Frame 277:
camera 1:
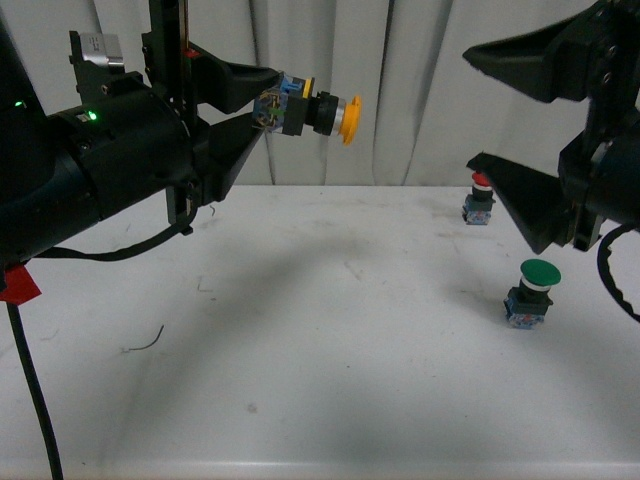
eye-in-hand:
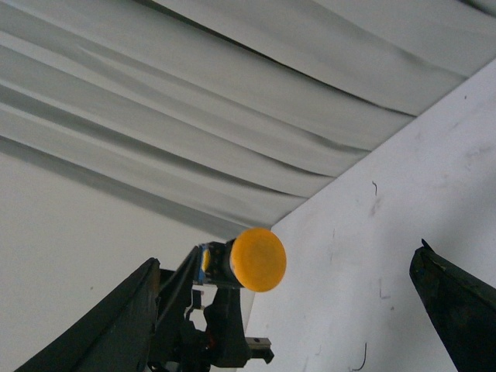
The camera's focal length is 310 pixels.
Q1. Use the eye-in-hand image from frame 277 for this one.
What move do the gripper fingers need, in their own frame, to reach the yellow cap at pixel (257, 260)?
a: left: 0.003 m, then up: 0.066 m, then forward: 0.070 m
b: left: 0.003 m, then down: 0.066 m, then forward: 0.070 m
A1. b

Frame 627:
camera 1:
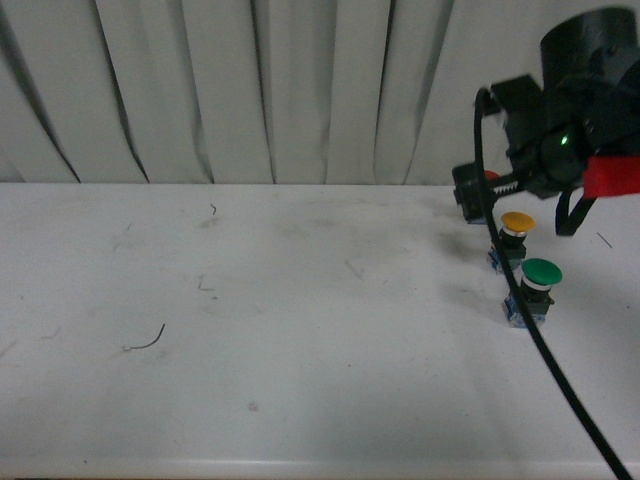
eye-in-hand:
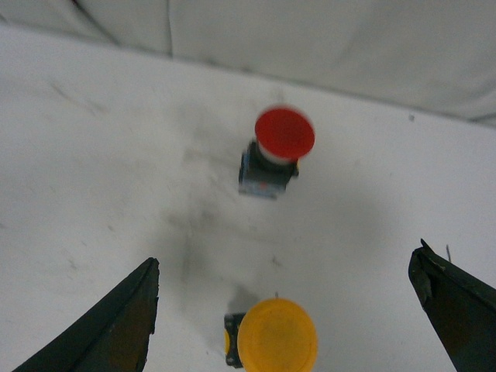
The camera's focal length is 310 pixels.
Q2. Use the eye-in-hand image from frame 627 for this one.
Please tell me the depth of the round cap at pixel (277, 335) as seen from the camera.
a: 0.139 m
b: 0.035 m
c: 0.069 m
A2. a

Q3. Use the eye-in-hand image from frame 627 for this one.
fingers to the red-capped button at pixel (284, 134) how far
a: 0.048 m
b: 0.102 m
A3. b

